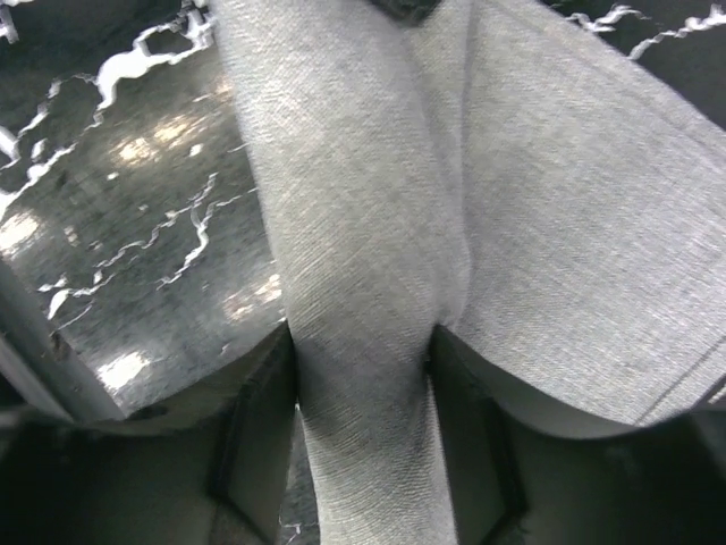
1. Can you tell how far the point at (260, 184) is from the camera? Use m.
approximately 0.130 meters
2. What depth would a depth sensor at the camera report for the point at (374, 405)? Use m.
approximately 0.138 meters
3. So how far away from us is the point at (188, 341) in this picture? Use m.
approximately 0.160 meters
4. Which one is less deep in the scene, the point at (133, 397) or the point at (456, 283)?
the point at (456, 283)
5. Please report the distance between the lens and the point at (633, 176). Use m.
approximately 0.136 meters
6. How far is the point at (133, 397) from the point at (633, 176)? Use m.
approximately 0.191 meters
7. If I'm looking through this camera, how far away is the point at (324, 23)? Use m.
approximately 0.118 meters
